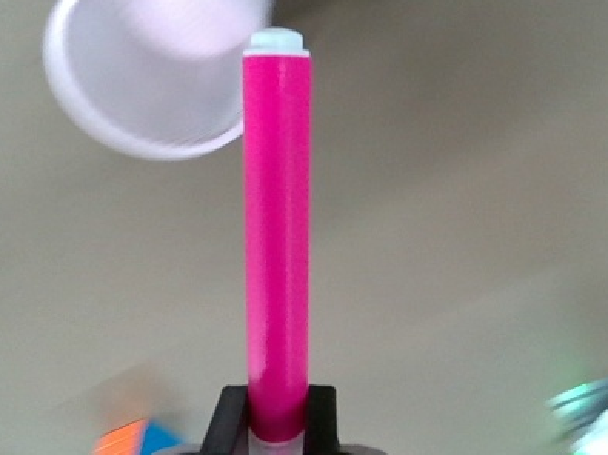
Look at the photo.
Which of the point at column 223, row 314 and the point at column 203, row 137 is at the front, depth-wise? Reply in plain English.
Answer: Closer: the point at column 203, row 137
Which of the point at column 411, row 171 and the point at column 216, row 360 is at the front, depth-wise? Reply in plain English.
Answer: Closer: the point at column 411, row 171
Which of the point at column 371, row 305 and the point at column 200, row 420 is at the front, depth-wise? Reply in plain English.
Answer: Closer: the point at column 371, row 305
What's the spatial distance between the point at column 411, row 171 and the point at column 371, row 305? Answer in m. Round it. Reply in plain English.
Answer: About 0.14 m apart.
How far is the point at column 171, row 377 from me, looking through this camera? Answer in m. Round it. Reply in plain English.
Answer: That's 0.57 m.
